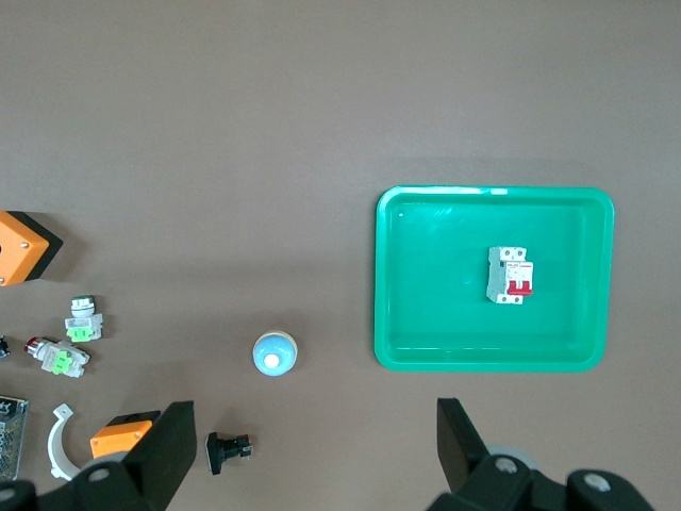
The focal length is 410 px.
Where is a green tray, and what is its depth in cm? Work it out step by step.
Location: (388, 277)
Edges: (374, 278), (609, 280)
Size in the image = √((609 - 374)² + (280 - 278)²) = 235 px
True size ≈ 33.4 cm
Depth = focal length · true size / size in the image = 410 · 33.4 / 235 = 58.3 cm
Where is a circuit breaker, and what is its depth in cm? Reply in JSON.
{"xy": [510, 275], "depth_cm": 54.0}
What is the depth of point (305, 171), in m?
0.590
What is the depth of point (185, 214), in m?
0.595
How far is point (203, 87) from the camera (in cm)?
57.7
